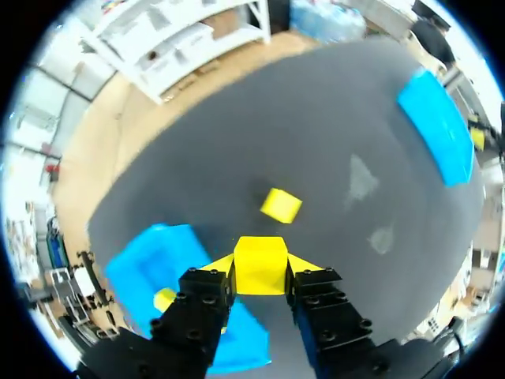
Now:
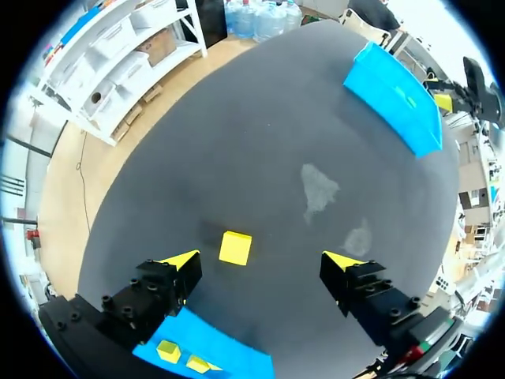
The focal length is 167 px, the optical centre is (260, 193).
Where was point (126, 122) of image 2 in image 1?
[178, 87]
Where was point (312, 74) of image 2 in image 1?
[373, 85]
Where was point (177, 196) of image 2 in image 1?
[236, 150]
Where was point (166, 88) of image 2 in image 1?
[223, 65]
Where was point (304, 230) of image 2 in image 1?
[341, 212]
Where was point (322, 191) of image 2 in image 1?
[363, 183]
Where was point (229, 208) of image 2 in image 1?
[283, 173]
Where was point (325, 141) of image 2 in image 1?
[374, 143]
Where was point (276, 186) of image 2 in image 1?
[328, 166]
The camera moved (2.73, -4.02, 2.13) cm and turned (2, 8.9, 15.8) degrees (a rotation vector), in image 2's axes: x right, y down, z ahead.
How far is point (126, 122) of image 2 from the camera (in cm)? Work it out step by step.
In image 1: (178, 87)
Lens distortion: too large to triangulate
Depth by eye ≈ 91.1 cm
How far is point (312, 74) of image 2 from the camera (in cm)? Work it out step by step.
In image 1: (373, 85)
Lens distortion: too large to triangulate
Depth by eye ≈ 23.6 cm
